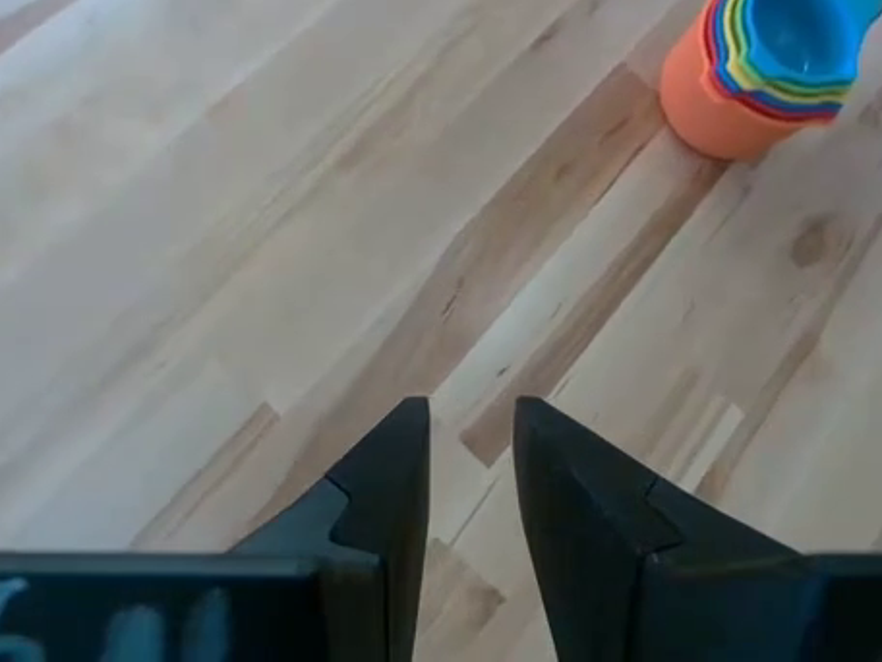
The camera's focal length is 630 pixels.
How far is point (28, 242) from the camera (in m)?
0.286
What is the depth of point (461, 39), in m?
0.350
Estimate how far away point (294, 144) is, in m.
0.319
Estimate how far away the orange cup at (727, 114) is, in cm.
34.2
